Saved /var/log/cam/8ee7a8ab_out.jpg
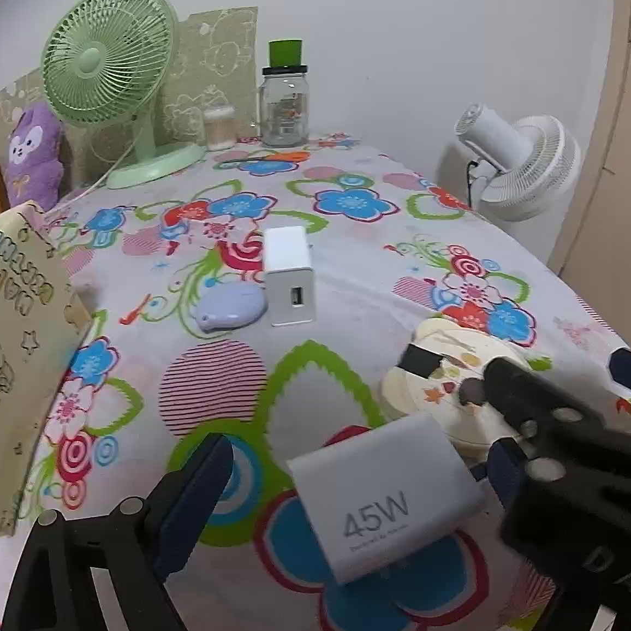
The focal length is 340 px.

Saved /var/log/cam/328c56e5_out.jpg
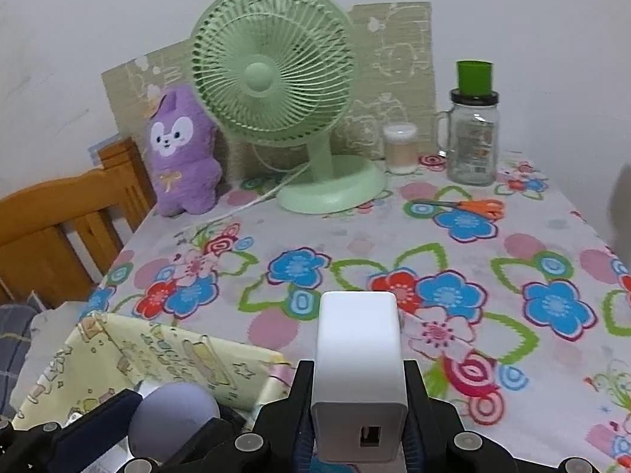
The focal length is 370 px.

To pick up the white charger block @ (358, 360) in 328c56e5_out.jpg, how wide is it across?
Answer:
2.5 cm
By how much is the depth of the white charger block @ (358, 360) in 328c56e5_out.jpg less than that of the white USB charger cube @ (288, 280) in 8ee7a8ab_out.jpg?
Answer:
6.4 cm
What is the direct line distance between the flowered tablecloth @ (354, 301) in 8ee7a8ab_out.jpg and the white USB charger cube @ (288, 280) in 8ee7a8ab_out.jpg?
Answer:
4.9 cm
